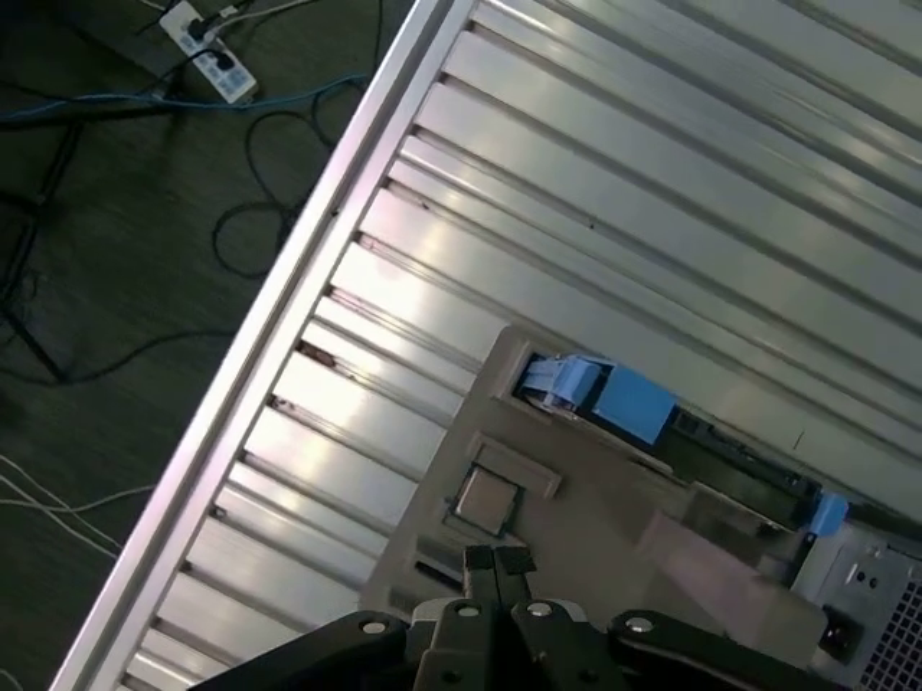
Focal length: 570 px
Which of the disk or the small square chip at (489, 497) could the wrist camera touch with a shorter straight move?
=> The disk
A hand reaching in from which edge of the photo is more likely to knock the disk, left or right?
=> Right
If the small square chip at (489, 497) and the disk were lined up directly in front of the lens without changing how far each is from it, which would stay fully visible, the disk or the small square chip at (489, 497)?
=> The disk
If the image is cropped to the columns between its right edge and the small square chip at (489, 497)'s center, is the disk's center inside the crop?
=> Yes
